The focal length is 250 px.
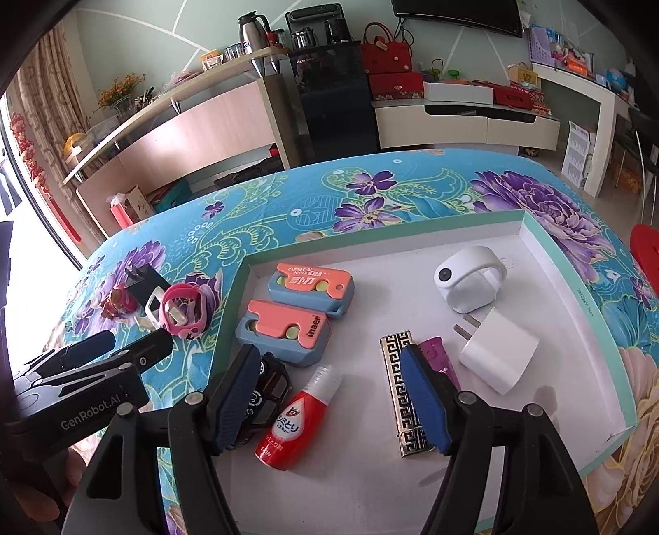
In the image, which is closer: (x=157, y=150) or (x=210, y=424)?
(x=210, y=424)

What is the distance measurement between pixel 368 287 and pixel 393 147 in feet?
4.184

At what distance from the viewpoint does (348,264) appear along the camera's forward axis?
0.767 ft

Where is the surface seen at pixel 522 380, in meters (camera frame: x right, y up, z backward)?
(0.134, -0.067, -0.125)

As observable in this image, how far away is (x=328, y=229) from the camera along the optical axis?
276 mm

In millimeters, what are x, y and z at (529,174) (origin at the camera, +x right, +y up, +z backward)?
(317, 172, -277)

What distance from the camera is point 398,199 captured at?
0.285 metres

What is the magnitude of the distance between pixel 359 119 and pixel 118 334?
1.238m

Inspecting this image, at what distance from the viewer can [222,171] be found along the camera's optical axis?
1514 millimetres

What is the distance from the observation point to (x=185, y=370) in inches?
7.67

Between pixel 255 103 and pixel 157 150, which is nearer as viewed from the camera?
pixel 255 103

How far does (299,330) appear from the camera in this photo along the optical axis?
0.177m

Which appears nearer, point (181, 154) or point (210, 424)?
point (210, 424)

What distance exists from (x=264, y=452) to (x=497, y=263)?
7.62 inches

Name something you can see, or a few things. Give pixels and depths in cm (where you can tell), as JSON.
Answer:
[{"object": "orange-and-blue slider", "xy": [284, 329], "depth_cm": 17.8}, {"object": "white tray", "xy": [577, 288]}, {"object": "glossy red bottle", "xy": [295, 420], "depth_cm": 13.2}]

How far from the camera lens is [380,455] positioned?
0.408 ft

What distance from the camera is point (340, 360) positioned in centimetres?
17.4

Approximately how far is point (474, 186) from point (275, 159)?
3.997 feet
